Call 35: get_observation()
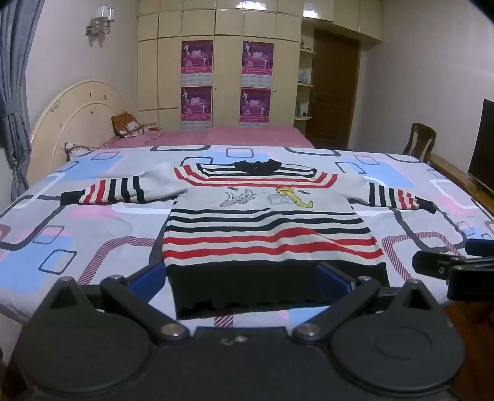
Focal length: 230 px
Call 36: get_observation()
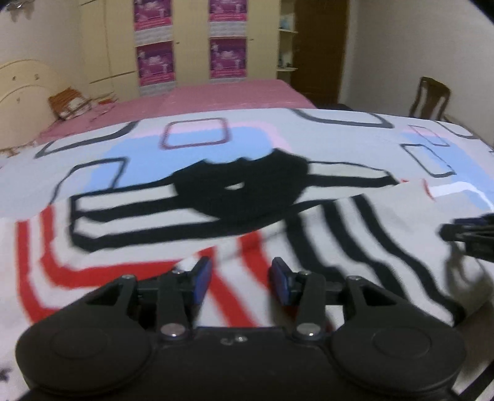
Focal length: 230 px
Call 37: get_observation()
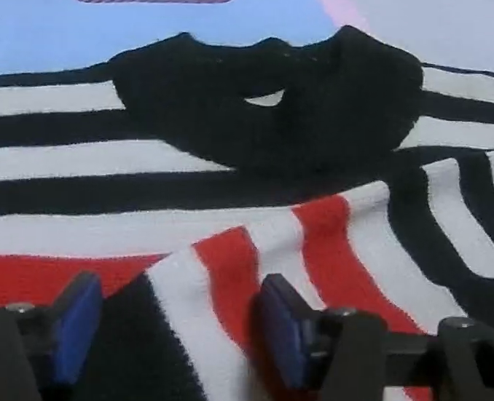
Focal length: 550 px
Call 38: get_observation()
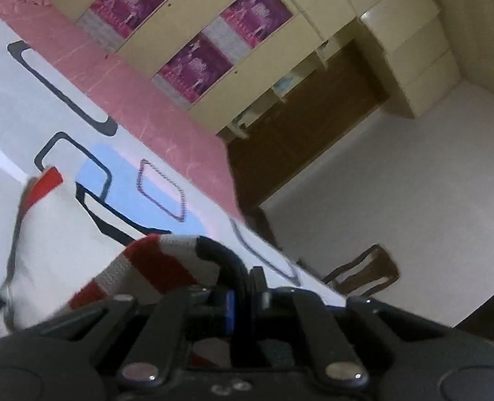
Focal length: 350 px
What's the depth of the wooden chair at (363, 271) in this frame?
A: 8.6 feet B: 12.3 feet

A

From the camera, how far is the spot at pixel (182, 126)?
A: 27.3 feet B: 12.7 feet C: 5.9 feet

C

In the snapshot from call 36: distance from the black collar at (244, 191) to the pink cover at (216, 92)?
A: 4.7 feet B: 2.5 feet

A

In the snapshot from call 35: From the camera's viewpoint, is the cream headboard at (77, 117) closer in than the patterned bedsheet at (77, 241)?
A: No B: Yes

A

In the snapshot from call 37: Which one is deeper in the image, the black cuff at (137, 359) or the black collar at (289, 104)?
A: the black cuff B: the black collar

B

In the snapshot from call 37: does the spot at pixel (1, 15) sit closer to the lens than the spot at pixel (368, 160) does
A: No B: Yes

A

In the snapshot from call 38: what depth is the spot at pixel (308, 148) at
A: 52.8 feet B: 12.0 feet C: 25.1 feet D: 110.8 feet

B

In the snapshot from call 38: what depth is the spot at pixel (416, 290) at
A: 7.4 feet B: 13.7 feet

A

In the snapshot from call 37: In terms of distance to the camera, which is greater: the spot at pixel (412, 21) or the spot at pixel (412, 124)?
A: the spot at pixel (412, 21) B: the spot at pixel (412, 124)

A

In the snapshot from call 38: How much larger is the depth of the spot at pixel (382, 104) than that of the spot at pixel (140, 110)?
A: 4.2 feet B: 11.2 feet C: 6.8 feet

C

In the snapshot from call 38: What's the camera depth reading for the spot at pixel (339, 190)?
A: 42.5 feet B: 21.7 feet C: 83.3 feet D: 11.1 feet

D

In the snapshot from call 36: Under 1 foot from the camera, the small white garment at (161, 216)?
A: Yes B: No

A

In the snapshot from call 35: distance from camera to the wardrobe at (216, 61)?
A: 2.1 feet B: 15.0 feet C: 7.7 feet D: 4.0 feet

C

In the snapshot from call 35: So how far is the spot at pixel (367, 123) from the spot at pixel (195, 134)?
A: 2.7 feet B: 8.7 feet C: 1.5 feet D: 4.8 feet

B

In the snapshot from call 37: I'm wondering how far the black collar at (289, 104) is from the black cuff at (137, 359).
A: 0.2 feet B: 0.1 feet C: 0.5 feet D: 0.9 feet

C

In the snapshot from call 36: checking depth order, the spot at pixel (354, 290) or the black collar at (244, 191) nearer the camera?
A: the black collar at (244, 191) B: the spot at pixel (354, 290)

B

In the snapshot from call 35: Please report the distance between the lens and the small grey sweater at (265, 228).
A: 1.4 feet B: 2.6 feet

A

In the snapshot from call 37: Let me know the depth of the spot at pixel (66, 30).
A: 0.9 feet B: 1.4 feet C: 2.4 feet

A

